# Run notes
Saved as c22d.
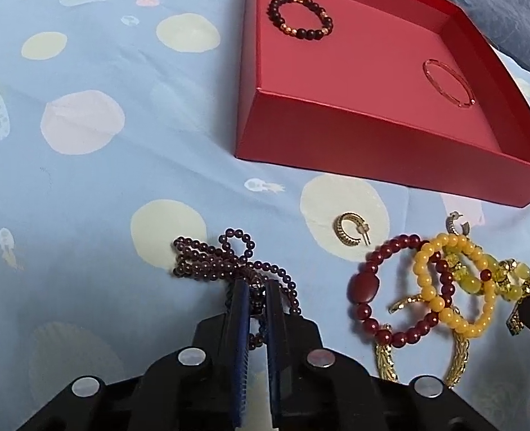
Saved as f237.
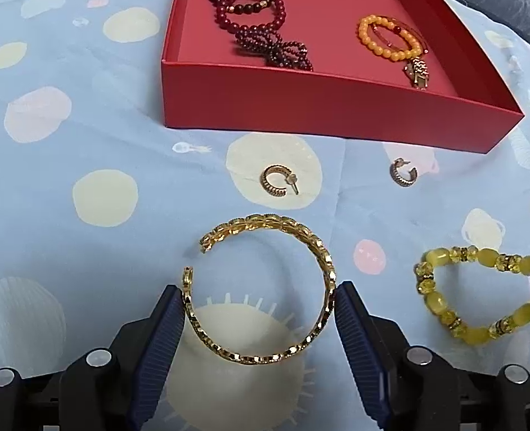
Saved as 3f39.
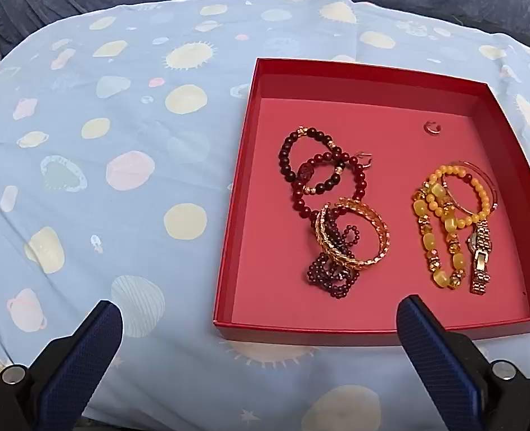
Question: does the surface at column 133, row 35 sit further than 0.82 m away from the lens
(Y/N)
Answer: N

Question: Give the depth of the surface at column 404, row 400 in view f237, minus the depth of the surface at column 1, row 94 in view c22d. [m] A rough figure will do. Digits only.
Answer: -0.08

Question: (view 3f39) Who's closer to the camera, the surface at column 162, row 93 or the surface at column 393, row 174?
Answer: surface at column 393, row 174

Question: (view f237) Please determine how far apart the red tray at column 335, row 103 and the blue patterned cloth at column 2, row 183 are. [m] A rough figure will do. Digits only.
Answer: 0.19

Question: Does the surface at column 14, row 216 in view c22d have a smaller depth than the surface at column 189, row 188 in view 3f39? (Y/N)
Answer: Y

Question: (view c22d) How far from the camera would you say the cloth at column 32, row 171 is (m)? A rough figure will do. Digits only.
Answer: 0.14

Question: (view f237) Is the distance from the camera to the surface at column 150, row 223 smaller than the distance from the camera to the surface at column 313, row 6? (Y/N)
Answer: Y

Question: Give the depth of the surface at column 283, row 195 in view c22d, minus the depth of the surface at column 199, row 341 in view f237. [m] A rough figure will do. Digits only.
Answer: 0.03

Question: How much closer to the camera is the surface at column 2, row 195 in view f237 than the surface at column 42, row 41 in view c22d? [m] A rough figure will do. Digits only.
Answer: 0.03

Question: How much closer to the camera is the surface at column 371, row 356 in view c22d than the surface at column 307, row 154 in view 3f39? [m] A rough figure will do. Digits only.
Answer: 0.15

